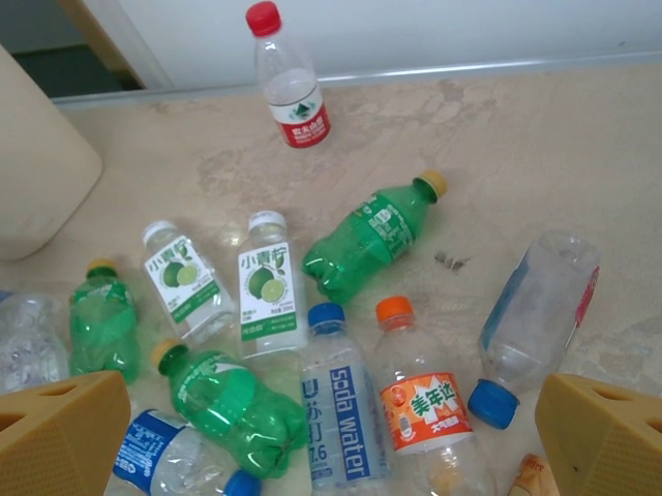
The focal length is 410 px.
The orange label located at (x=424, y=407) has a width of 0.053 m.
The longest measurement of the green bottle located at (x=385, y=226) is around 0.159 m.
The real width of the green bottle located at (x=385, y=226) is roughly 0.058 m.
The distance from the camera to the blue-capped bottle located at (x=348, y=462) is 0.271 m.
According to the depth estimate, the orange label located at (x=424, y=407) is 0.275 m from the camera.
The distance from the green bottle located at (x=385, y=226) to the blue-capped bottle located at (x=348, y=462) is 0.189 m.
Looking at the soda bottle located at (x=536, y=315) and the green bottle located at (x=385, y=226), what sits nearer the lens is the soda bottle.
